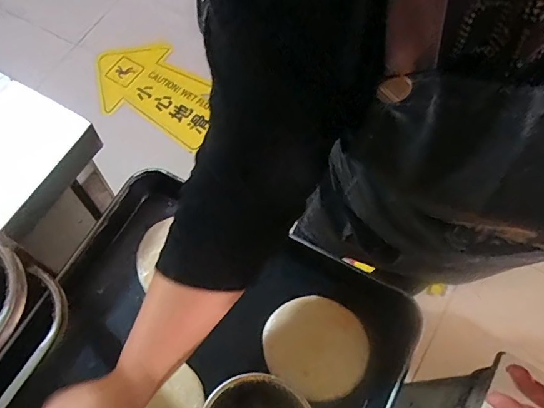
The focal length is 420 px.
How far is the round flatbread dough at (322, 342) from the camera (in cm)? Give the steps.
Edges: (262, 347), (370, 347)
True size ~ 12.7 cm
Size in pixels = 370 - 262 = 108 px
Depth = focal length * true size / size in pixels = 420 * 12.7 / 108 = 49.4 cm
